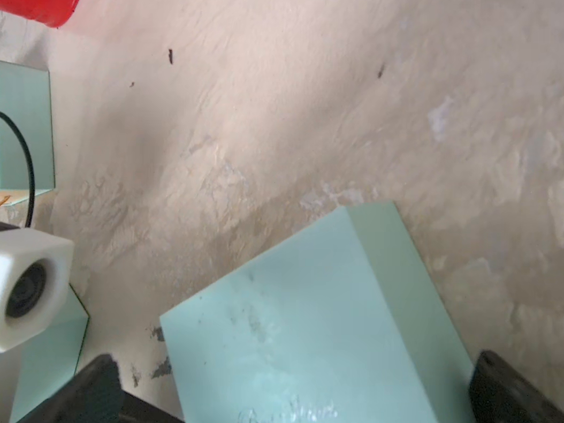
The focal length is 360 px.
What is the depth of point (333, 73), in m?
0.142
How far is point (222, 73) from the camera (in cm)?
17.9
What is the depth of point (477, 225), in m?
0.110
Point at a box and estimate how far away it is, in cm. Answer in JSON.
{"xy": [321, 362], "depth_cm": 9.8}
